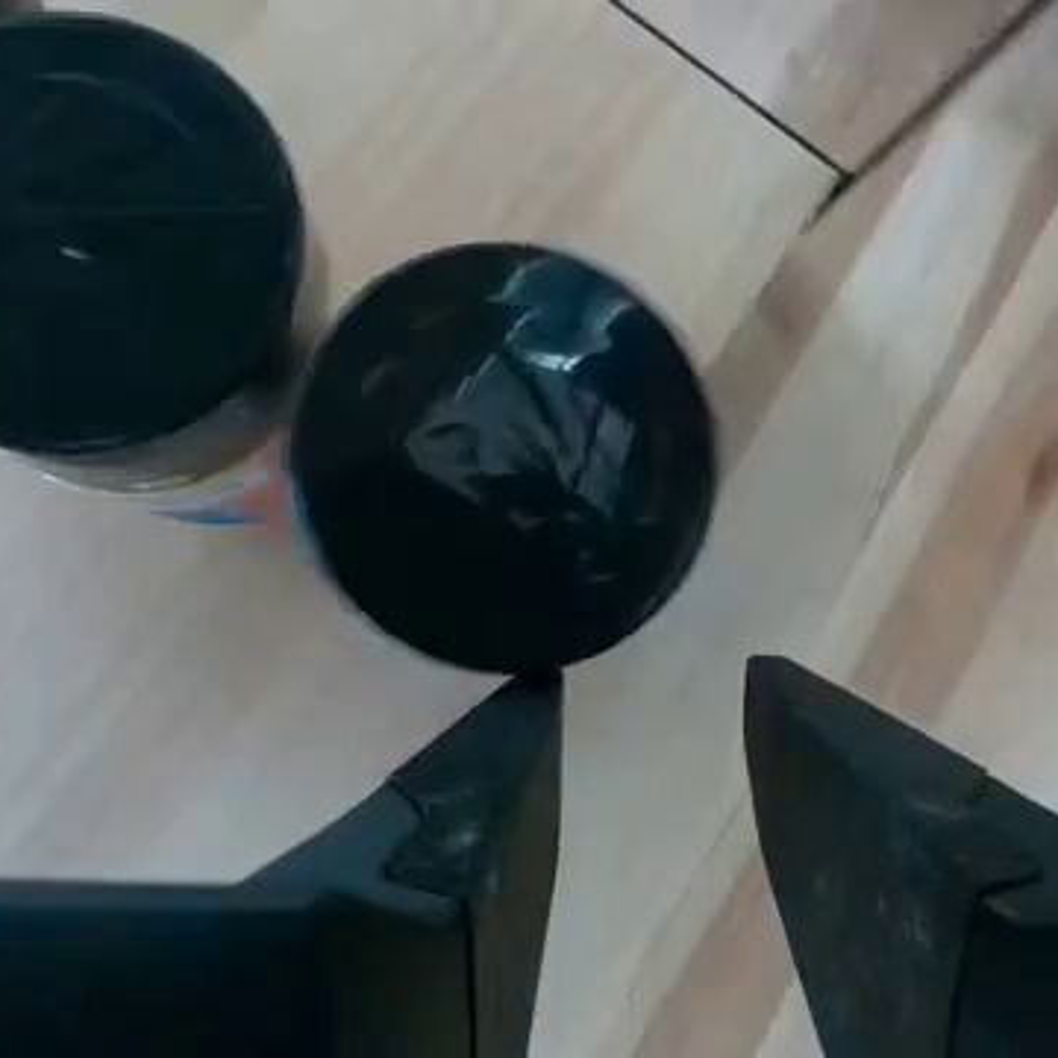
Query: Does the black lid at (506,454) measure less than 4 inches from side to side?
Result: yes
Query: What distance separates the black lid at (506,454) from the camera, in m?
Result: Approximately 0.096 meters.
